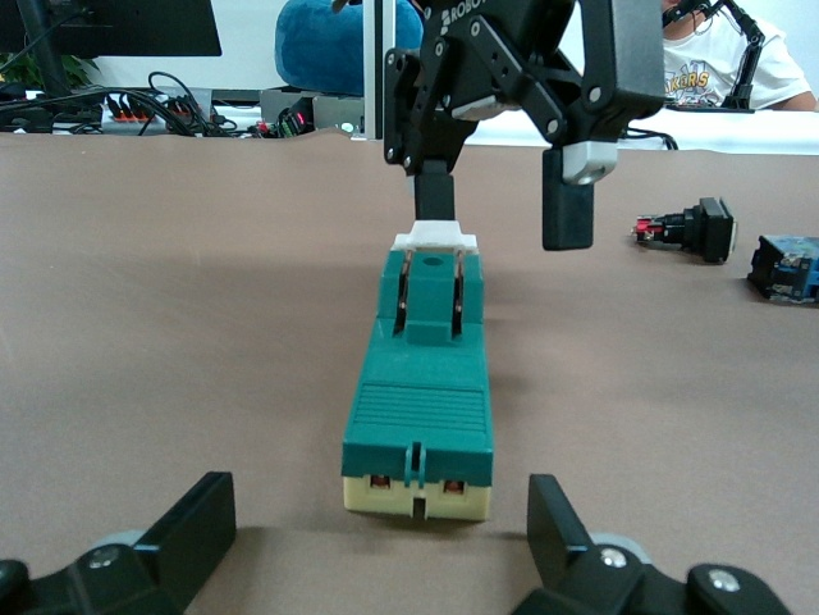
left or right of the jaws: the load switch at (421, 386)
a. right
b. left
a
